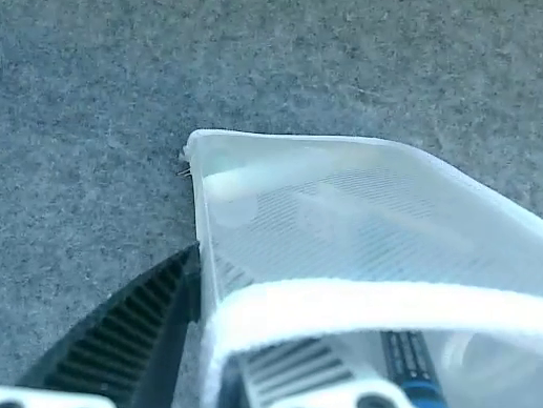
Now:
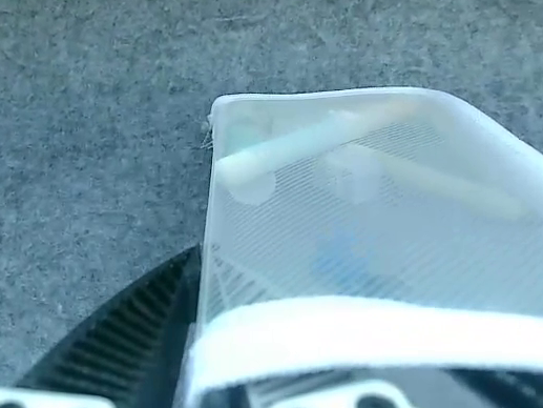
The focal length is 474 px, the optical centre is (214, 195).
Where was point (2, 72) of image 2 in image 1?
[119, 79]
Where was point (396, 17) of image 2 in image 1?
[482, 150]
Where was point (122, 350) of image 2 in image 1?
on the gripper
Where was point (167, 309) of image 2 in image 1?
on the gripper
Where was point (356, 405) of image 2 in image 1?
on the gripper
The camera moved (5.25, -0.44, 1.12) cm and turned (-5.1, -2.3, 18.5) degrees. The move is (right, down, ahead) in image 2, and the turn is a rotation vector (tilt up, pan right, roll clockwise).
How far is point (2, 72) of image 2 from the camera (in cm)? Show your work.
In image 1: (119, 79)
Lens distortion: small
Without the rotation = (119, 79) rotated by (5.1, 2.3, -18.5) degrees = (97, 69)
Parallax in x = 97 - 2 = 95 px
Pixels from centre = 97 - 214 = -117 px
Depth = (focal length * move right - pixels from centre * move ahead) / parallax = (474 * 5.25 - (-117) * 1.12) / 95 = (2488.5 - (-131.04)) / 95 = 2619.54 / 95 = 27.6 cm
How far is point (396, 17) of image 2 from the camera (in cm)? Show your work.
In image 1: (482, 150)
Lens distortion: small
Without the rotation = (482, 150) rotated by (5.1, 2.3, -18.5) degrees = (477, 16)
Parallax in x = 477 - 396 = 81 px
Pixels from centre = 477 - 214 = 263 px
Depth = (focal length * move right - pixels from centre * move ahead) / parallax = (474 * 5.25 - 263 * 1.12) / 81 = (2488.5 - 294.56) / 81 = 2193.94 / 81 = 27.1 cm
